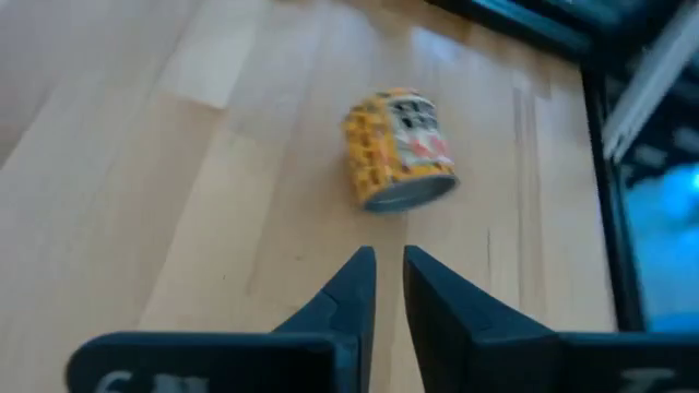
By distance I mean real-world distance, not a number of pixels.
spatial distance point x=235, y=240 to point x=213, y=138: 7.1cm
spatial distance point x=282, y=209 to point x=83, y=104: 13.6cm
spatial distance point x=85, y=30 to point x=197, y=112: 9.1cm
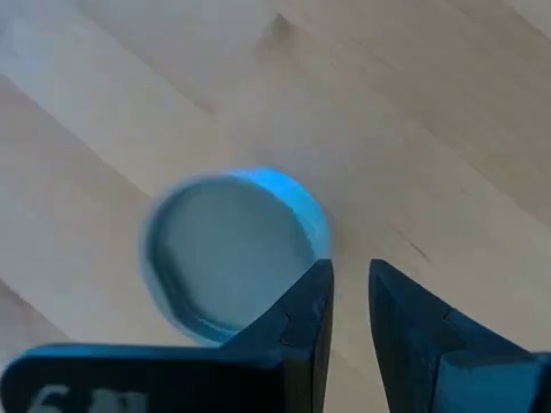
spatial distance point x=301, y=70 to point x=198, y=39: 4.5cm
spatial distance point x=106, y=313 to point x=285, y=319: 15.8cm
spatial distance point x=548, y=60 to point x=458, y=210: 5.8cm
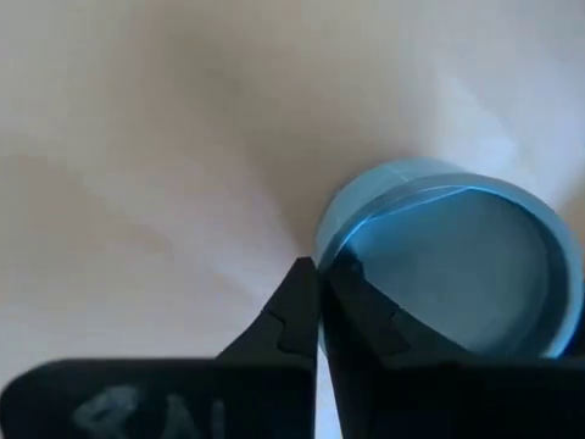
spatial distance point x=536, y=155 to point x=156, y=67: 12.6cm
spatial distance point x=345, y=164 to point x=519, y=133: 6.2cm
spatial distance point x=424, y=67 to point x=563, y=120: 5.7cm
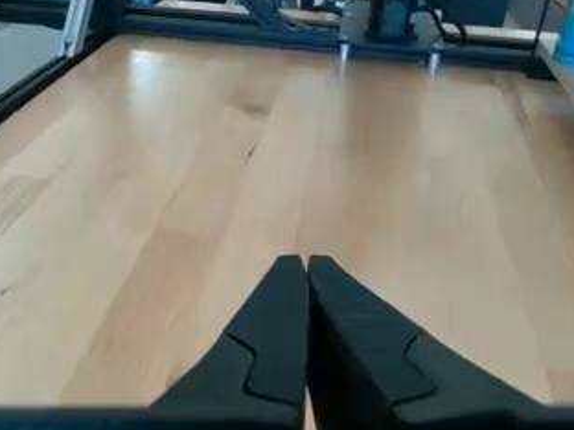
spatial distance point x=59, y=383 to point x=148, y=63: 46.4cm
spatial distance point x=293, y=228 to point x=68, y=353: 17.1cm
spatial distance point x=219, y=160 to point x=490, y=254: 21.8cm
